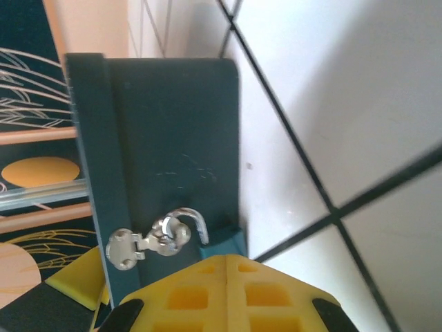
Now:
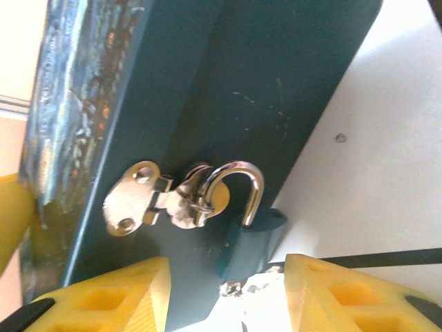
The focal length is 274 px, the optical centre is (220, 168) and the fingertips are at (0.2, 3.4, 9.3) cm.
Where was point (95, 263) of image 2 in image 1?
[125, 286]
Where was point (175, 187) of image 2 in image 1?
[145, 235]
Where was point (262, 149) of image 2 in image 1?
[200, 192]
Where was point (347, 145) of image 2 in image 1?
[254, 171]
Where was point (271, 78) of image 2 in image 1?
[178, 156]
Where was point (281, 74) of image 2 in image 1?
[184, 151]
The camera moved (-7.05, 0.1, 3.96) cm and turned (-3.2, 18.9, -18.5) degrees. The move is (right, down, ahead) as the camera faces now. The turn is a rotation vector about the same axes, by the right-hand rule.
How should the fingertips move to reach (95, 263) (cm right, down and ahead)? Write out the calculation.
In image 1: (125, 286)
Lens distortion: small
With the camera's turn undone = (125, 286) rotated by (3.2, -18.9, 18.5) degrees = (-29, 233)
Shift in x = -29 − 95 = -124 px
Pixels from centre = -29 − 220 = -249 px
Depth = (focal length × move right − pixels from centre × move ahead) ÷ shift = (274 × (-7.05) − (-249) × 3.96) ÷ (-124) = (-1931.7 − (-986.04)) ÷ (-124) = -945.66 ÷ (-124) = 7.6 cm
Right of the camera = (x − centre x) × depth ÷ focal length = (95 − 220) × 7.6 ÷ 274 = -3.5 cm
Down from the camera = (y − centre y) × depth ÷ focal length = (263 − 168) × 7.6 ÷ 274 = 2.6 cm
From the fingertips = (right, down, depth) − fingertips = (-3.5, 2.6, 7.6) − (0.2, 3.4, 9.3) = (-3.7, -0.8, -1.7) cm
Between the fingers? maybe
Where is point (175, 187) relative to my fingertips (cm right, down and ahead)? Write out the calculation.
In image 1: (145, 235)
Lens distortion: small
With the camera's turn undone = (145, 235) rotated by (3.2, -18.9, 18.5) degrees = (17, 182)
Shift in x = 17 − 175 = -158 px
Pixels from centre = 17 − 220 = -203 px
Depth = (focal length × move right − pixels from centre × move ahead) ÷ shift = (274 × (-7.05) − (-203) × 3.96) ÷ (-158) = (-1931.7 − (-803.88)) ÷ (-158) = -1127.82 ÷ (-158) = 7.1 cm
Right of the camera = (x − centre x) × depth ÷ focal length = (175 − 220) × 7.1 ÷ 274 = -1.2 cm
Down from the camera = (y − centre y) × depth ÷ focal length = (187 − 168) × 7.1 ÷ 274 = 0.5 cm
From the fingertips = (right, down, depth) − fingertips = (-1.2, 0.5, 7.1) − (0.2, 3.4, 9.3) = (-1.4, -2.9, -2.2) cm
Between the fingers? no
